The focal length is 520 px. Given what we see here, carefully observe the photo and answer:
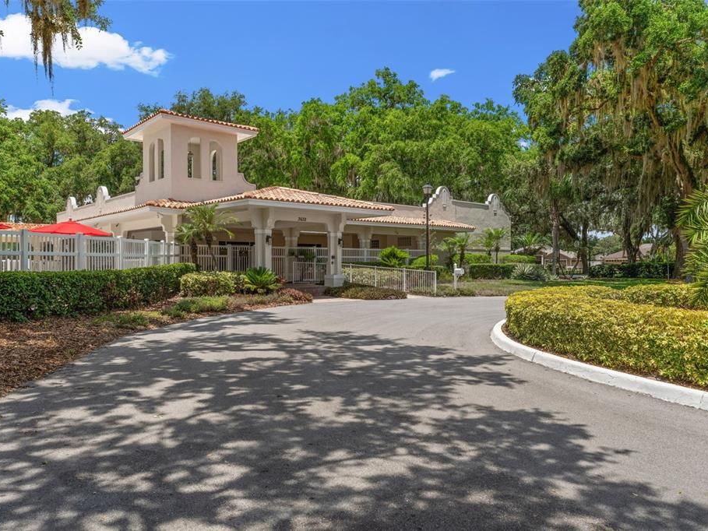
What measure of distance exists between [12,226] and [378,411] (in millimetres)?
22190

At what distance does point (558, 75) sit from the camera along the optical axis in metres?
21.9

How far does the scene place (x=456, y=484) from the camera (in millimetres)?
3696

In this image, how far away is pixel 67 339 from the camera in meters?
8.90

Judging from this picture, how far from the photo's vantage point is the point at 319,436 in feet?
15.1

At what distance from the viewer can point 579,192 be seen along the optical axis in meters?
35.2

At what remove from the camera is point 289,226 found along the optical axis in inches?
949

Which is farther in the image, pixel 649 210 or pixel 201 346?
pixel 649 210

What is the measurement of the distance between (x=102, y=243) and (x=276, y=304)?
5.37m

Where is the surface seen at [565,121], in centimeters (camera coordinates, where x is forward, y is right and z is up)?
(2179, 879, 603)

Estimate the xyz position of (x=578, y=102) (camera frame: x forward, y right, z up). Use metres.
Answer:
(21.22, 9.09, 6.62)

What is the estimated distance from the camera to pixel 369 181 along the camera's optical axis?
36.6 meters

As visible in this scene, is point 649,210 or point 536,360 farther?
point 649,210

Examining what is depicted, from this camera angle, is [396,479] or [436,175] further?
[436,175]

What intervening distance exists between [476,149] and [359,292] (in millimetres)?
24995

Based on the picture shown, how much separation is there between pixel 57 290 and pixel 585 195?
36706mm

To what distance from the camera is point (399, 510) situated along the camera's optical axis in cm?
333

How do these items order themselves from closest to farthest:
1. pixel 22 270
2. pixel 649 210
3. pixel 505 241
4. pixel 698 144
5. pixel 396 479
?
1. pixel 396 479
2. pixel 22 270
3. pixel 698 144
4. pixel 649 210
5. pixel 505 241

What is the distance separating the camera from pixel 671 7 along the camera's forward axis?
1910cm

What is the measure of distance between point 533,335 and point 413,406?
3.99 m

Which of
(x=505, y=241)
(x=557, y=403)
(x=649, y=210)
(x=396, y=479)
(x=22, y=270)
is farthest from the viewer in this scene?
(x=505, y=241)

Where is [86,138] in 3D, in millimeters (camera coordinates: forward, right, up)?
(50189, -26157, 12392)

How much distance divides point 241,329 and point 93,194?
1620 inches
